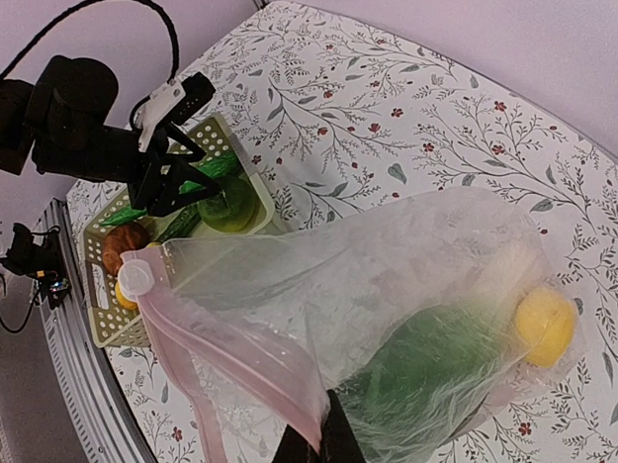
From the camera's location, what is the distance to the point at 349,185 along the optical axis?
41.4cm

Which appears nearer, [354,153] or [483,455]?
[483,455]

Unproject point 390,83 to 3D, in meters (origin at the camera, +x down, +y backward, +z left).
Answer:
(-0.220, -0.460, -0.120)

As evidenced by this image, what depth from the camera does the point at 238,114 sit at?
0.540 m

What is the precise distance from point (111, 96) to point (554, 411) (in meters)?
0.497

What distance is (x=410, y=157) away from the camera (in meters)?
0.401

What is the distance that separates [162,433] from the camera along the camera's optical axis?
364 mm

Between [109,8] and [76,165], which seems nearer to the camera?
[76,165]

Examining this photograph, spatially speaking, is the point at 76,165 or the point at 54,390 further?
the point at 54,390

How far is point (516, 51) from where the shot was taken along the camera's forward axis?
0.344 metres

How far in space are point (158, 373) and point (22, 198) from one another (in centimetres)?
62.6

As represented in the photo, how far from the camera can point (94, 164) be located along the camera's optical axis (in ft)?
0.914

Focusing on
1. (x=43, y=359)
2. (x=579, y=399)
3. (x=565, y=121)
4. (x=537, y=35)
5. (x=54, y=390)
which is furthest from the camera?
(x=43, y=359)

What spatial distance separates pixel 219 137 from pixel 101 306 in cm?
29.4

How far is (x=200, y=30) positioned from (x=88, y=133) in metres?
0.616

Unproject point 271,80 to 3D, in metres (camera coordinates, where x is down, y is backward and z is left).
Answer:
(-0.265, -0.550, 0.067)

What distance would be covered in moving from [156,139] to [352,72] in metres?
0.330

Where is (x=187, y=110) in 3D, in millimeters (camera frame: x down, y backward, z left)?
(-119, -302, 120)

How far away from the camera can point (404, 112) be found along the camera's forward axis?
43.1 cm

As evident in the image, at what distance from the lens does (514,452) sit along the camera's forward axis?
23.7 centimetres

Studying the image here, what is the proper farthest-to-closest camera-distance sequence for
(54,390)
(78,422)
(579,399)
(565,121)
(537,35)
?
(54,390) → (78,422) → (565,121) → (537,35) → (579,399)

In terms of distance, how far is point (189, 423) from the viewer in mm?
359

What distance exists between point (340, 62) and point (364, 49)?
48 millimetres
